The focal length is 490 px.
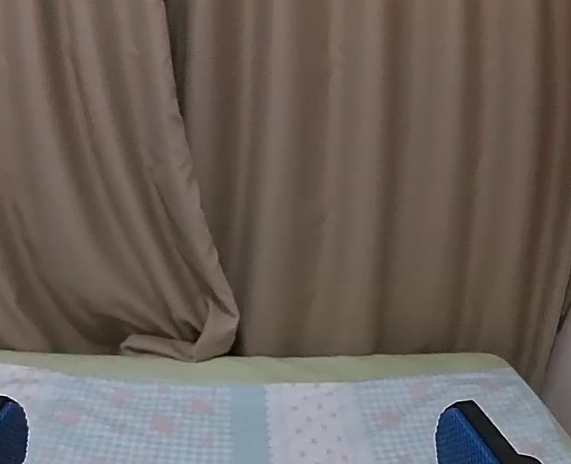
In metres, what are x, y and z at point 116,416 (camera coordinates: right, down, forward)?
(-0.330, 0.363, 0.874)

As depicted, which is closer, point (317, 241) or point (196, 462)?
point (196, 462)

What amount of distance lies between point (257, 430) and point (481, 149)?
2.364ft

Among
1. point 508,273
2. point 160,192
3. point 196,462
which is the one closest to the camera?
point 196,462

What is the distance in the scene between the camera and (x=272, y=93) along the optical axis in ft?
2.88

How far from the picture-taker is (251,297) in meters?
1.03

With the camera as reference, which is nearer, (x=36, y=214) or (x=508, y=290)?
(x=36, y=214)

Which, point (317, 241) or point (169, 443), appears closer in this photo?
point (169, 443)

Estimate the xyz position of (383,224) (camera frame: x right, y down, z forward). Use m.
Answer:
(0.205, -0.018, 1.004)

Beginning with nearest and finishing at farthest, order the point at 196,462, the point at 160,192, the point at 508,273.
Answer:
the point at 196,462 < the point at 160,192 < the point at 508,273

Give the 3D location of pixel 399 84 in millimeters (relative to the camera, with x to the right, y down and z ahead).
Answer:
(225, -289, 908)

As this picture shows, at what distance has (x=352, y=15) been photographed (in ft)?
2.73

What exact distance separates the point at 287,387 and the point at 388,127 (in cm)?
57.4

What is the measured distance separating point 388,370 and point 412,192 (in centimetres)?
40.9

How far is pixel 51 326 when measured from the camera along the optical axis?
102.1cm

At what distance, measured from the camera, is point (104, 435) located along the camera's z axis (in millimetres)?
814

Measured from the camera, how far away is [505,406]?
35.84 inches

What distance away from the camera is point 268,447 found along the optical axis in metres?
0.82

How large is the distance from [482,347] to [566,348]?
220 mm

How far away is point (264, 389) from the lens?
39.04 inches

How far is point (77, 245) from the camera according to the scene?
3.038 feet

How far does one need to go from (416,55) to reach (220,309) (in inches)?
25.75

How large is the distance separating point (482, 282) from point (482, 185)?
23.2cm
